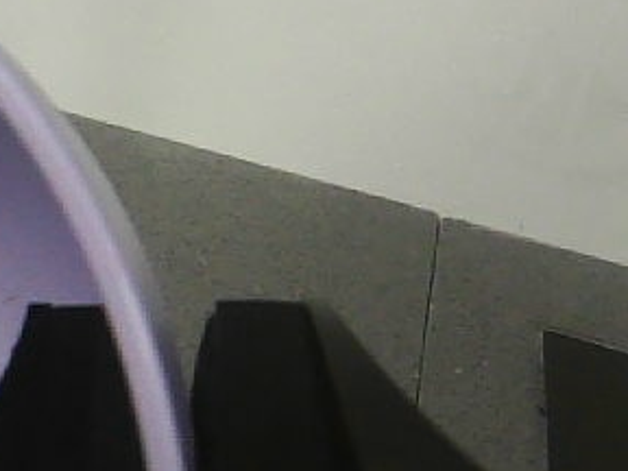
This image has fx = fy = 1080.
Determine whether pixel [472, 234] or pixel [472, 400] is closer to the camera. Pixel [472, 400]
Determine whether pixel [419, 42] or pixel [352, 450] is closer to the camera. Pixel [352, 450]
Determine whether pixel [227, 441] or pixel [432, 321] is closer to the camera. Pixel [227, 441]
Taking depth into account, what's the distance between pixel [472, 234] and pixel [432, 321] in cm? Around 10.6 centimetres
